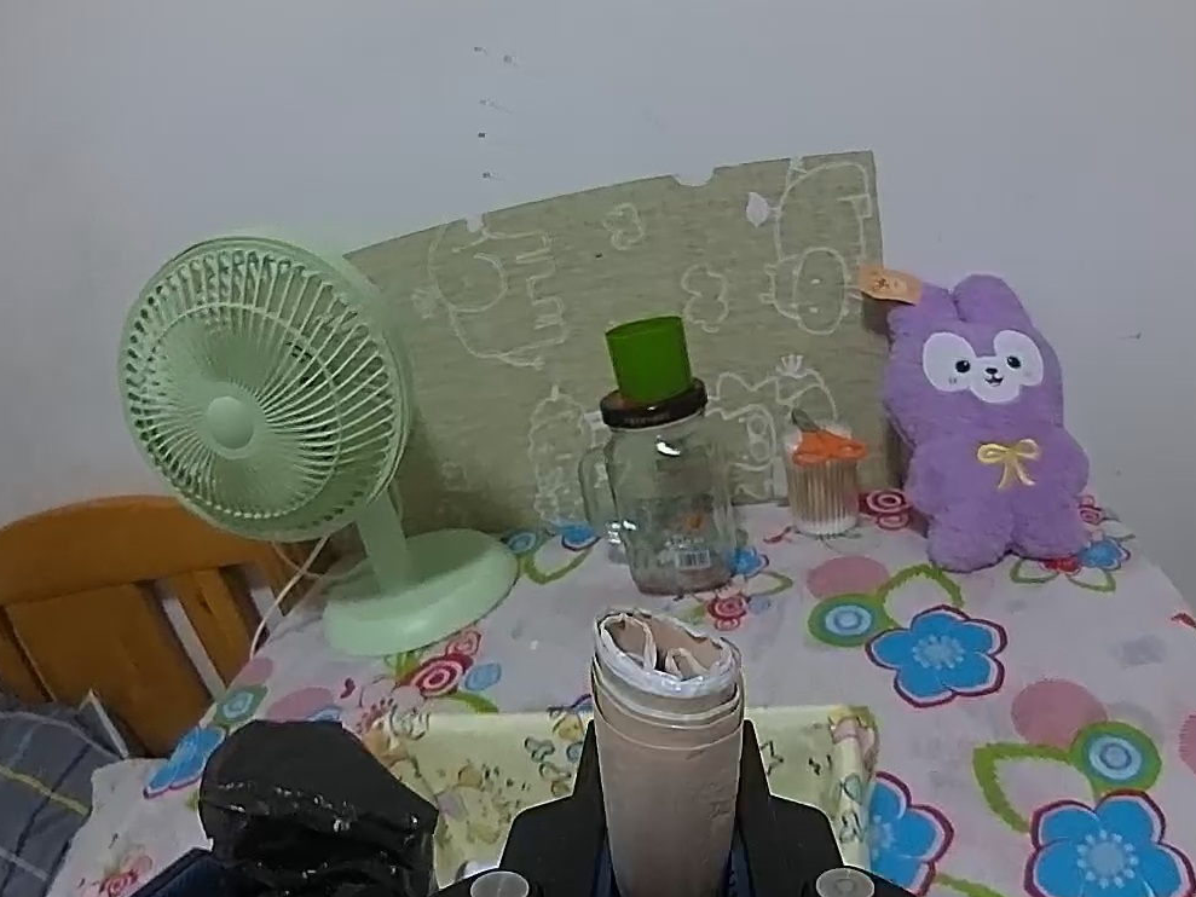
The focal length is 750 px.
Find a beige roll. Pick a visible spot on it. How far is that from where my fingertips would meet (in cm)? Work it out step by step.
Where the fingertips would meet: pixel (672, 761), depth ≈ 12.9 cm
Beige roll: pixel (669, 781), depth ≈ 7.6 cm
Ahead = object depth - fingertip depth = 7.6 - 12.9 = -5.3 cm
Right of the fingertips ≈ -0.1 cm
Down from the fingertips ≈ -1.3 cm
Straight-line distance = √(ahead² + right² + down²) = √((-5.3)² + (-0.1)² + (-1.3)²) = 5.5 cm
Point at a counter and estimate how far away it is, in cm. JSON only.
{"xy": [1096, 696], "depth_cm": 35.4}
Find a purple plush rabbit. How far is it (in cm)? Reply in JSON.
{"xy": [993, 430], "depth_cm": 46.5}
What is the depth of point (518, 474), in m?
0.66
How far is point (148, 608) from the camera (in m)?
0.76
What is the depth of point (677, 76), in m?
0.48
